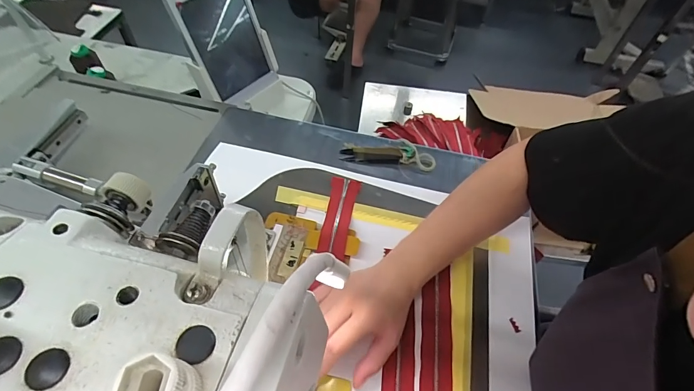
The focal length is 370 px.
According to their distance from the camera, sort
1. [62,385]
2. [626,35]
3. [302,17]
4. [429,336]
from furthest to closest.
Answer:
1. [302,17]
2. [626,35]
3. [429,336]
4. [62,385]

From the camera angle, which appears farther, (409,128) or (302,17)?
(302,17)

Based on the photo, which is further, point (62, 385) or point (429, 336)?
point (429, 336)

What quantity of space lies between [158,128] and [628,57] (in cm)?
237.5

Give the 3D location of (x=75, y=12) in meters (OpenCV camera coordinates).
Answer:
(-1.174, -0.792, 1.619)

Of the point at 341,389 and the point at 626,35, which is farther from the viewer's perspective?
the point at 626,35

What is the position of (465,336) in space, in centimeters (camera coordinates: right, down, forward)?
(12.5, 14.9, 39.6)

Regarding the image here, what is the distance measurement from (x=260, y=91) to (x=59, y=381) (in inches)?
27.21

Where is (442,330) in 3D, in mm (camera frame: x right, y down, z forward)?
(100, 141, 390)

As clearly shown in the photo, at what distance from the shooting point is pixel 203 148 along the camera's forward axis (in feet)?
1.756

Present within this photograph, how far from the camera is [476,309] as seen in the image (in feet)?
1.456

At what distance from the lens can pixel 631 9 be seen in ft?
5.719

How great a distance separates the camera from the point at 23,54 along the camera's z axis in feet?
2.711

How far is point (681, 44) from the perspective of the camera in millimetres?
1933

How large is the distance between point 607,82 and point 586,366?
2.333 m

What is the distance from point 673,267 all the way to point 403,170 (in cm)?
32.9

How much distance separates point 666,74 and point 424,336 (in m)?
2.439

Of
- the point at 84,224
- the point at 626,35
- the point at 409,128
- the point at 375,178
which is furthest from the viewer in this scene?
the point at 626,35

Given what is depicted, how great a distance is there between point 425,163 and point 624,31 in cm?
195.3

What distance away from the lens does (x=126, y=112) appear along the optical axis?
1.880ft

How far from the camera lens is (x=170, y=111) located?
0.590 meters

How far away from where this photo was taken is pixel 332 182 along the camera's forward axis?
1.650 feet

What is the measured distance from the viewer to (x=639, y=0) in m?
1.722
